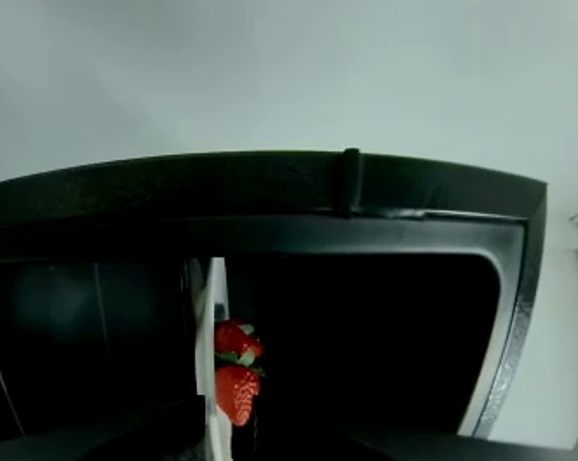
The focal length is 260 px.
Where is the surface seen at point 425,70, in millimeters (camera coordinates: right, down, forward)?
(261, -299, 458)

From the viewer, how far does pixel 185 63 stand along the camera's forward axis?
40.5 centimetres

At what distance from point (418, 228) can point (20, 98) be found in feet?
2.27

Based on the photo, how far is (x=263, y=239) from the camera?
0.10 metres

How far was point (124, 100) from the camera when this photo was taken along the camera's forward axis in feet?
1.43

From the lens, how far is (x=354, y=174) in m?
0.10

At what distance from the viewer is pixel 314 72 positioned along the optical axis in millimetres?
456

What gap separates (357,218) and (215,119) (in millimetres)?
517

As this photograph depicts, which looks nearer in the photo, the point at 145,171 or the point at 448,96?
the point at 145,171

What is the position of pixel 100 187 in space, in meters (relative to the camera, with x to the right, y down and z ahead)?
(-0.068, -0.018, 0.081)

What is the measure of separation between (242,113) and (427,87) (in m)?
0.37

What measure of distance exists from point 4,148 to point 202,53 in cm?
55.7

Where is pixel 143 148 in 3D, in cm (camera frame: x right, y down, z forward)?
(-33.1, -20.4, 55.5)

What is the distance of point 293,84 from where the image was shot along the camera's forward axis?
1.567 feet

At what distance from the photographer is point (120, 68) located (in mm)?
380

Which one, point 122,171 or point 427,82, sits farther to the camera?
point 427,82

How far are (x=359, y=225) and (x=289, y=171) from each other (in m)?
0.03

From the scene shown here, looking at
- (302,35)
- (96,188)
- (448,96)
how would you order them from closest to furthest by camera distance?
(96,188), (302,35), (448,96)

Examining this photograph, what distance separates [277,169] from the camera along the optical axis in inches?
3.96

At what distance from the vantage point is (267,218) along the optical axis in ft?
0.32

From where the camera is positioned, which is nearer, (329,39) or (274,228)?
(274,228)

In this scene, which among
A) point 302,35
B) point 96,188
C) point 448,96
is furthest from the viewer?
point 448,96

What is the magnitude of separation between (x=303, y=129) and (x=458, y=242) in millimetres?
533
